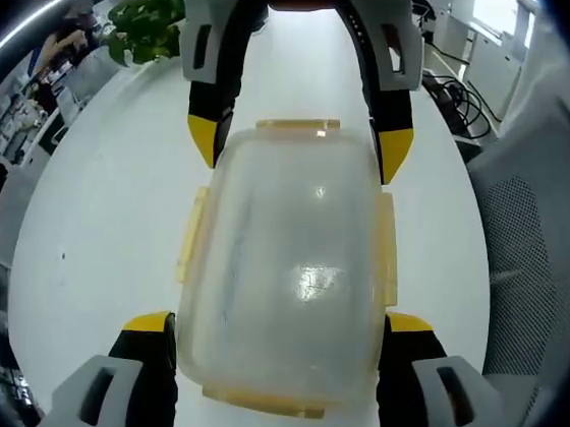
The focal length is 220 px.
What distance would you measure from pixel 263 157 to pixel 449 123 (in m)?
0.447

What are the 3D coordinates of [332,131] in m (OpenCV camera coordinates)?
(0.040, -0.070, 0.173)

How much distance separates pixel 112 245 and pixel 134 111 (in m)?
0.347

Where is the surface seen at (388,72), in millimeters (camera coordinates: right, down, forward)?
(49, -68, 78)

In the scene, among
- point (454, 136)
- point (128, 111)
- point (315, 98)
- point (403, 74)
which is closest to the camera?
point (403, 74)

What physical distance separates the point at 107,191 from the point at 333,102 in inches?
14.88

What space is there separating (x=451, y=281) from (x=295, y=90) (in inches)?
12.38

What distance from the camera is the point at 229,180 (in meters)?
0.165

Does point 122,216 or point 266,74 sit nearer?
point 122,216

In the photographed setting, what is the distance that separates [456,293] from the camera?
0.457 ft

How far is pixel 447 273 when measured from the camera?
0.490 feet

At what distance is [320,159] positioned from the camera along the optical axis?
16.6cm

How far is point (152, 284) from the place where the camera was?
0.186 metres

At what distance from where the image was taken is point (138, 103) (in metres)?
0.392

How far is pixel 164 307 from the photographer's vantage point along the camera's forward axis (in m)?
0.173

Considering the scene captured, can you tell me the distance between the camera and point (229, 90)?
0.109m

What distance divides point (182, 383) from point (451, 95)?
727 millimetres

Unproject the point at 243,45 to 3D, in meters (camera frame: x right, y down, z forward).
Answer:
(-0.024, -0.095, 0.093)

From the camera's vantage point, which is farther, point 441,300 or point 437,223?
point 437,223

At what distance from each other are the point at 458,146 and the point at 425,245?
1.025 ft

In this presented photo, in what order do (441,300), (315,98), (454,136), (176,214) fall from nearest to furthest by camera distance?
1. (441,300)
2. (176,214)
3. (315,98)
4. (454,136)

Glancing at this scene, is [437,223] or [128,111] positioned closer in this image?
[437,223]

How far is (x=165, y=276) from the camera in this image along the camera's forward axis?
0.188 m
